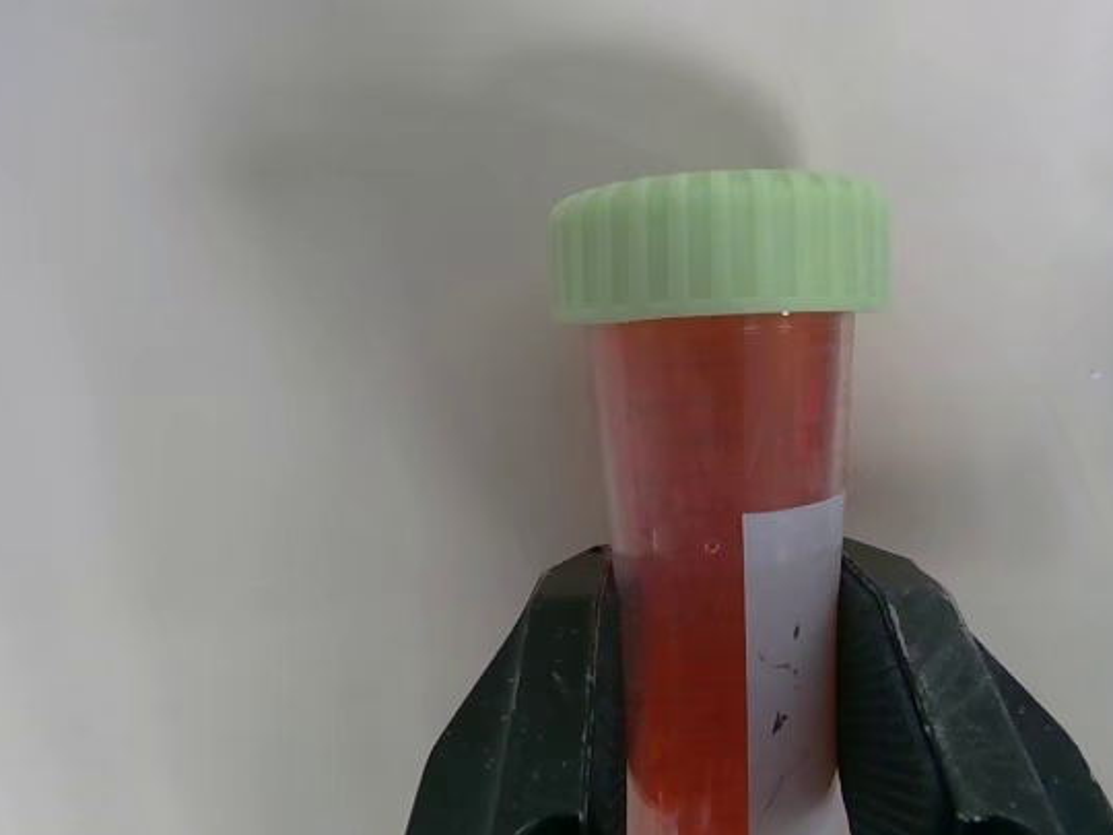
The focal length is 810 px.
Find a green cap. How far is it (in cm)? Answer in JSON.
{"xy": [697, 242], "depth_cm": 6.9}
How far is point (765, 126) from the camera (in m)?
0.094
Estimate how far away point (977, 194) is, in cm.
9.5
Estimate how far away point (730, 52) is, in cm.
9.2
